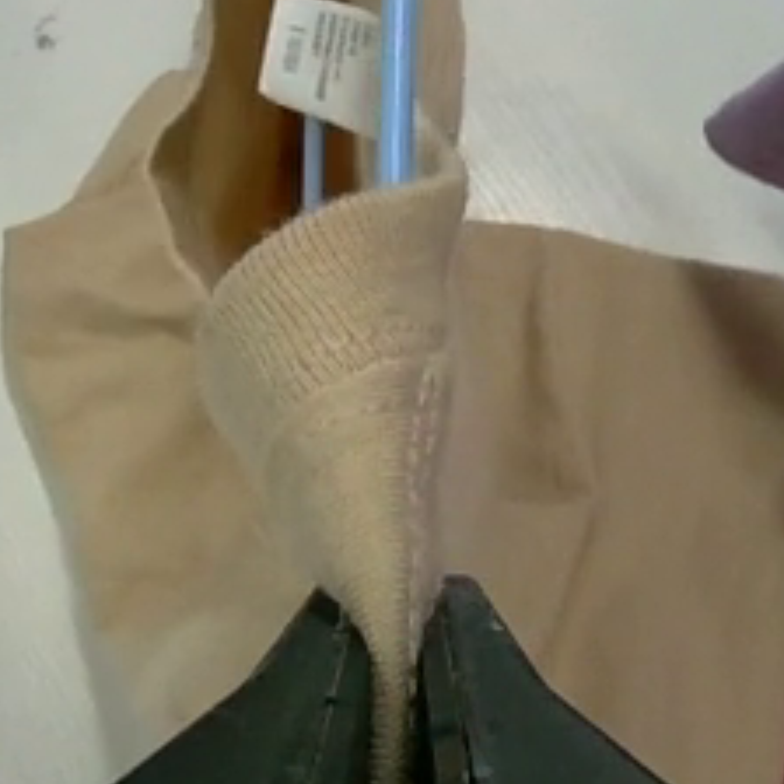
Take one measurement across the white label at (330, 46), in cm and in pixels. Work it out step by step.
Physical size ≈ 1.4 cm
Edge pixels: (314, 112), (341, 6)
Size in the image = √((341 − 314)² + (112 − 6)²) = 109 px
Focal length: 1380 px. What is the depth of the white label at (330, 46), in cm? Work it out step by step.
Distance = focal length × physical size ÷ size in the image = 1380 × 1.4 ÷ 109 = 17.7 cm
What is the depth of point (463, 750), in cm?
9.7
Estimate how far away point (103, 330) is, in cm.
44.7
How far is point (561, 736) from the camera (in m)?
0.10
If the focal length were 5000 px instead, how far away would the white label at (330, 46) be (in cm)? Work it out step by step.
Distance = focal length × physical size ÷ size in the image = 5000 × 1.4 ÷ 109 = 64.2 cm
